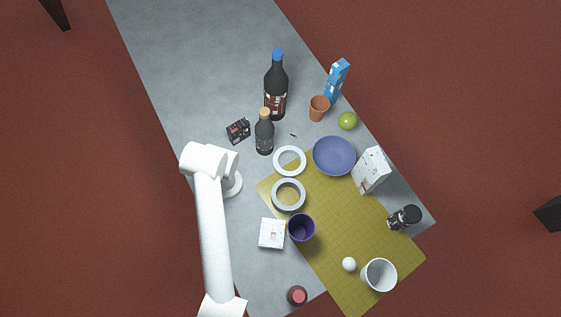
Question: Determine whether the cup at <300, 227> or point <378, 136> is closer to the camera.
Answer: cup at <300, 227>

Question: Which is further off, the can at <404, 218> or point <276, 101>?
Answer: point <276, 101>

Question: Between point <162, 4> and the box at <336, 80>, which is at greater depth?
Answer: point <162, 4>

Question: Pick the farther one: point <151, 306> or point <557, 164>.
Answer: point <557, 164>

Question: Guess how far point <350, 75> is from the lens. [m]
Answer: 2.12

